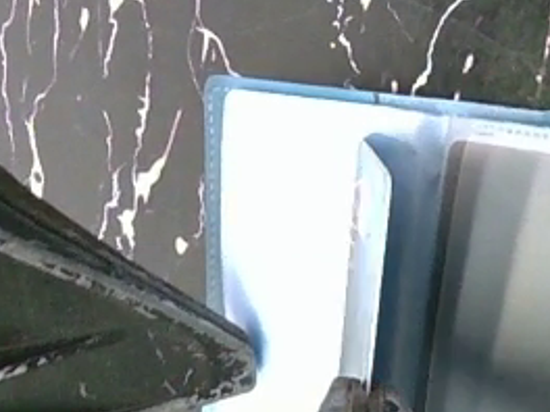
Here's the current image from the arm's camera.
Measured from the camera, the surface at x=190, y=200 is twenty-four centimetres away.
In camera coordinates, the surface at x=253, y=398 has a depth of twenty-one centimetres.
Relative to the camera, the surface at x=263, y=304 sits at a depth of twenty-one centimetres.
The surface at x=380, y=309 lies at roughly seventeen centimetres from the camera.
